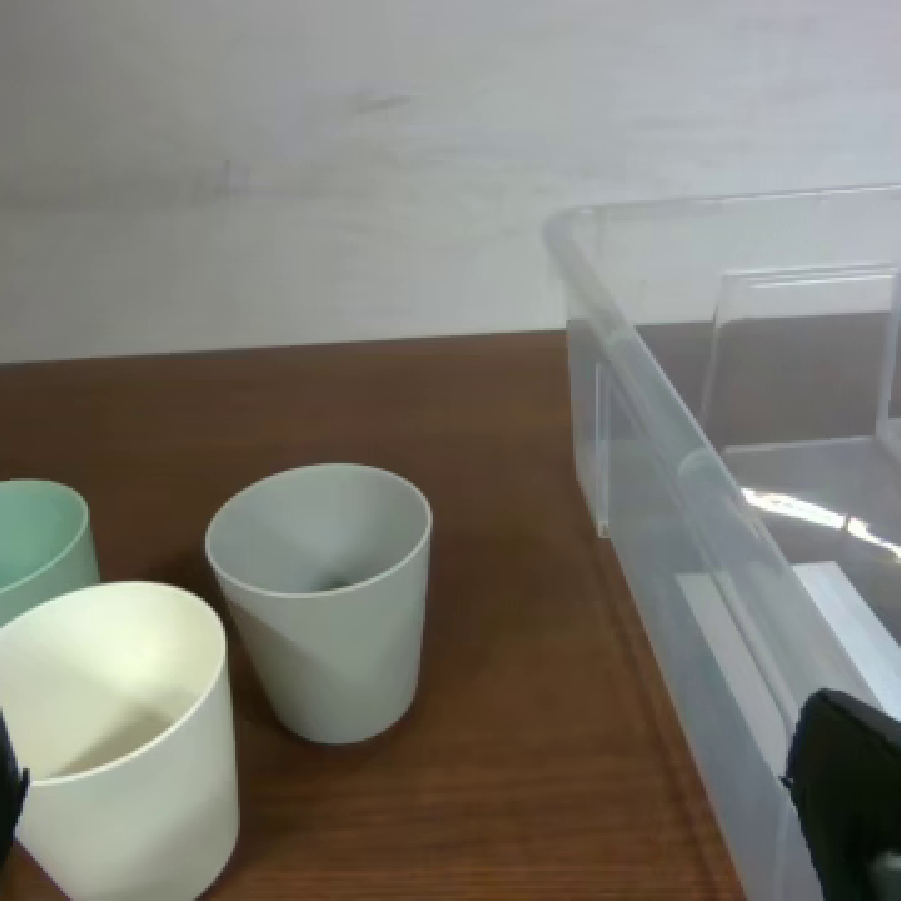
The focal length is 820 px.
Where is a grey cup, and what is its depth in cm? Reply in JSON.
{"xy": [319, 539], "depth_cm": 32.3}
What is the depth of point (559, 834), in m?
0.266
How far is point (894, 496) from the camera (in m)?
0.405
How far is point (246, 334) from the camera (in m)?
0.633
